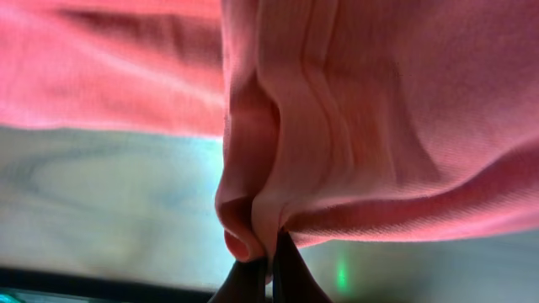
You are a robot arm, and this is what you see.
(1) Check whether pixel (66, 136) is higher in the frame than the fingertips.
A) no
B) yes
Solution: B) yes
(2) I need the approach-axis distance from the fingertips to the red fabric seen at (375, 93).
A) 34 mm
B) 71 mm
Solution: A) 34 mm
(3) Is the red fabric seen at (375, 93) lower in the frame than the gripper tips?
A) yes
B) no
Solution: B) no
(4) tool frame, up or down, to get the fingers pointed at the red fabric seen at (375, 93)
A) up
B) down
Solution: A) up
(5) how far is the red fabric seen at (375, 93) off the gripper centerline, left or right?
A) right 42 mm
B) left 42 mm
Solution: A) right 42 mm
